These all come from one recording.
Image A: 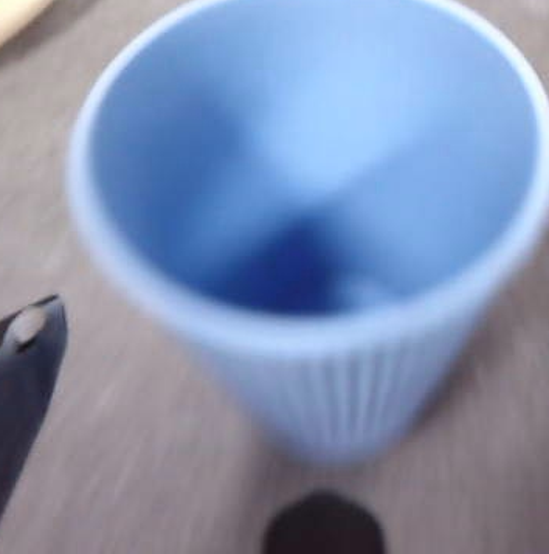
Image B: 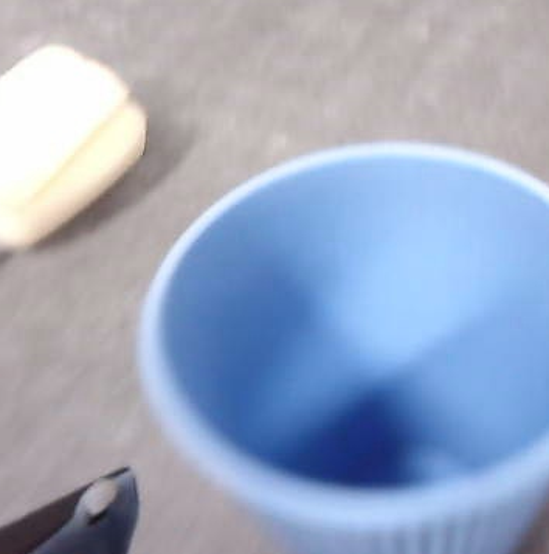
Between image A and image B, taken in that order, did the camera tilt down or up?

up

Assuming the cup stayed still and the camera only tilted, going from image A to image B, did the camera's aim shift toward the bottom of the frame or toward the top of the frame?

toward the top of the frame

